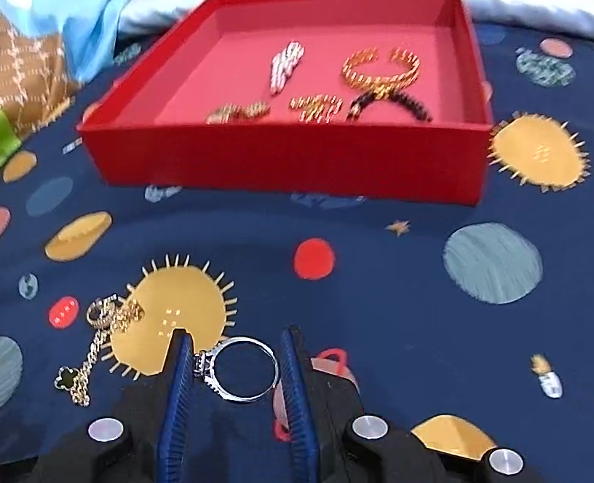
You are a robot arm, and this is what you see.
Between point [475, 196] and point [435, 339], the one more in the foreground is point [435, 339].
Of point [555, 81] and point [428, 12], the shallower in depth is point [555, 81].
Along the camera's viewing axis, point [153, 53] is 32.1 cm out.
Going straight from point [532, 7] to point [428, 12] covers 10.4 cm.
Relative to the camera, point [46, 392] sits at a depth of 19.1 cm.
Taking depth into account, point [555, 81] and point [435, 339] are 24.8 cm apart.
